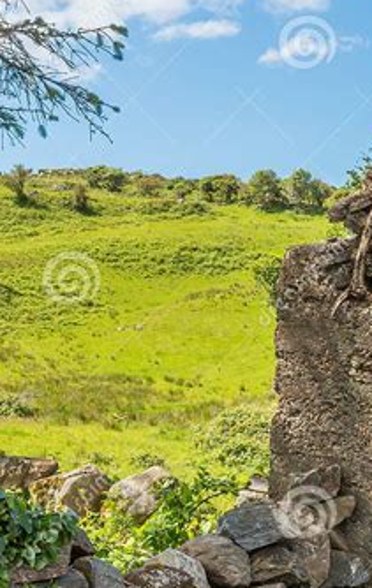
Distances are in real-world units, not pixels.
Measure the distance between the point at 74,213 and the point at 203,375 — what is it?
31.5ft

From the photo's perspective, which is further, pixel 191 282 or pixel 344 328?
pixel 191 282

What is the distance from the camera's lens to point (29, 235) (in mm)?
25742

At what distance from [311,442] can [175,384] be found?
12.4 m

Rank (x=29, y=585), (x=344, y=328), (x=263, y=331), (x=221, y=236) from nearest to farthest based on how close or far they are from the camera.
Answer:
(x=29, y=585)
(x=344, y=328)
(x=263, y=331)
(x=221, y=236)

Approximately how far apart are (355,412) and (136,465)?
7.01 metres

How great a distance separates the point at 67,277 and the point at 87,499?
943cm

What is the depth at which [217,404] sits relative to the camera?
1672 centimetres

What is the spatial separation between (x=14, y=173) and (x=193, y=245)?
5749mm

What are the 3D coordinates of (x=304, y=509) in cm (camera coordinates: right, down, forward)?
(63, 116, 521)

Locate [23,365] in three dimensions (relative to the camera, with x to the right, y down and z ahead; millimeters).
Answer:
(-2983, 1314, 17724)

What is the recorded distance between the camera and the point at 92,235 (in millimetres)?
26811

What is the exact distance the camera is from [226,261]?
85.9 feet

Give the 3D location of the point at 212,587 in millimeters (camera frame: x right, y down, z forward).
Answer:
(130, 1440, 4725)

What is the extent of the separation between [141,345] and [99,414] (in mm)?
4989

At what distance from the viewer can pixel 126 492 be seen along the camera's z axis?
7625mm

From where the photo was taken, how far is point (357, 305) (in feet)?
17.7

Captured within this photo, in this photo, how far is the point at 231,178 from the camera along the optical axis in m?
31.3

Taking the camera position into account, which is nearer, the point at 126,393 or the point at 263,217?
the point at 126,393

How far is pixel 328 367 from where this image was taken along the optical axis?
18.0 feet

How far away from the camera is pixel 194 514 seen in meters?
6.13

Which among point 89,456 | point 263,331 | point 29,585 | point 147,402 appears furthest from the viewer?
point 263,331

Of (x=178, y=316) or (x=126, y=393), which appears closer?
(x=126, y=393)
